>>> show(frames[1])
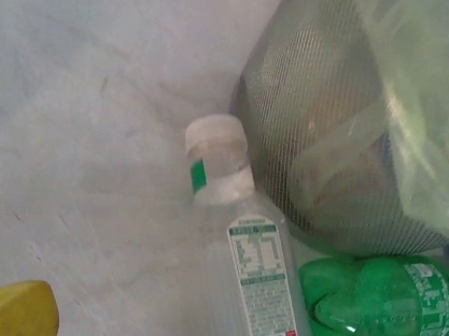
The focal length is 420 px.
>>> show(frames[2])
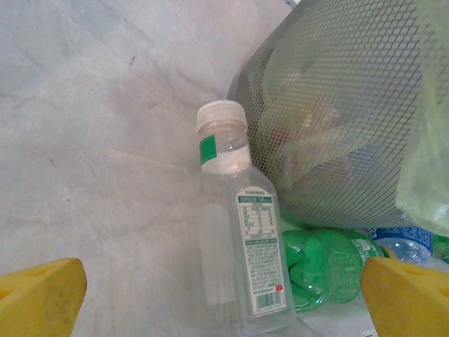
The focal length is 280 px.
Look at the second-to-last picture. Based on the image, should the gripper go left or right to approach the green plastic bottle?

right

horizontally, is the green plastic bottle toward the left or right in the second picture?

right

